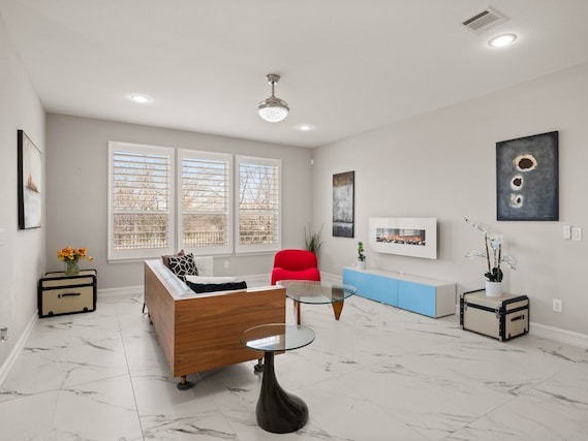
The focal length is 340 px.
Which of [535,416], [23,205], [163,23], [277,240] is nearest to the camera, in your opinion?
[535,416]

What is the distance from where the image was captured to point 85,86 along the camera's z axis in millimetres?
3803

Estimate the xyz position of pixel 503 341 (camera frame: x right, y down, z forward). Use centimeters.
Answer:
(204, 118, 324)

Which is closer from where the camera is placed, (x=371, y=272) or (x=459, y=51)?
(x=459, y=51)

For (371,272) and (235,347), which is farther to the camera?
(371,272)

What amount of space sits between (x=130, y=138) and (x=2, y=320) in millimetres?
3341

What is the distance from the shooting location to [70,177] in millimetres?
4910

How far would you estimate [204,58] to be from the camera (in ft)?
10.2

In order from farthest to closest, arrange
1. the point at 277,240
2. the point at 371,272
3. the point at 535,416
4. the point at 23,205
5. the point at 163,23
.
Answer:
1. the point at 277,240
2. the point at 371,272
3. the point at 23,205
4. the point at 163,23
5. the point at 535,416

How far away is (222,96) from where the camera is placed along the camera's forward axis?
403 cm

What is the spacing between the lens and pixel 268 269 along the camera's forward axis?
21.3 ft

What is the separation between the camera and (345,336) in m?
3.45

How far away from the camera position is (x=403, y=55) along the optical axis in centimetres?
297

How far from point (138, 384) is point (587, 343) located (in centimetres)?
387

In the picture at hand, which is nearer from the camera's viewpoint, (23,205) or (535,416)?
(535,416)

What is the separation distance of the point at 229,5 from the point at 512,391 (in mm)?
3322

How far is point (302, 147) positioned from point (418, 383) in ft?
17.0

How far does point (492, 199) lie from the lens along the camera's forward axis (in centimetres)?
379

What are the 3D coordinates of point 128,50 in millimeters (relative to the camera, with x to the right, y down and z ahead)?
(-1426, -1473, 2986)

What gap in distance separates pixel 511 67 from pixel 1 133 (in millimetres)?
4334

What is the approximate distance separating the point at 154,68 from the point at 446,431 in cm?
375

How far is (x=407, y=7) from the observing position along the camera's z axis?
231 cm

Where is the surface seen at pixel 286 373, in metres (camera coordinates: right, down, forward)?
(-0.05, 1.18, 2.62)
